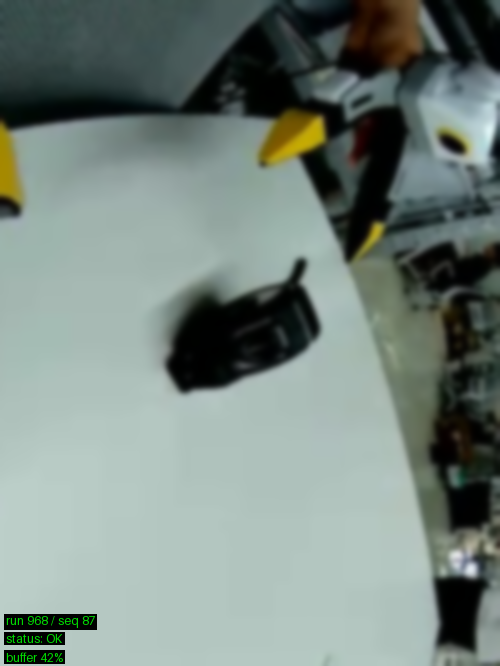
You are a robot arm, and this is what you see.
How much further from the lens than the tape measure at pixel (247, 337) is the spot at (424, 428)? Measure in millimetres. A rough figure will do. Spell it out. three thousand six hundred seventy-three millimetres
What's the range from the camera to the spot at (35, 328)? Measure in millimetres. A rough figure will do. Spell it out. two hundred twenty-seven millimetres
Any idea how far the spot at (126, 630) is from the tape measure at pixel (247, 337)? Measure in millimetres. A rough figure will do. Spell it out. two hundred three millimetres
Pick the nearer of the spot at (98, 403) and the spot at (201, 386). the spot at (98, 403)
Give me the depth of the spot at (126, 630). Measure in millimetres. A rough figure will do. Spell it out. two hundred sixteen millimetres
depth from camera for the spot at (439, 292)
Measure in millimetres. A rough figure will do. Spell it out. four thousand three hundred thirty-six millimetres
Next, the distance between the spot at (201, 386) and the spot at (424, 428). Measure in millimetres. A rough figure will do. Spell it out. four thousand one hundred fifteen millimetres
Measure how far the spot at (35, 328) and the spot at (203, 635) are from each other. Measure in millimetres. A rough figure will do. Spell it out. two hundred thirty-seven millimetres
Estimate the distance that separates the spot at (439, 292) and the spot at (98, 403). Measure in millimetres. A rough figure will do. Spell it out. four thousand five hundred eighty-one millimetres
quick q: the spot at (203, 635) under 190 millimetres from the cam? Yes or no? no
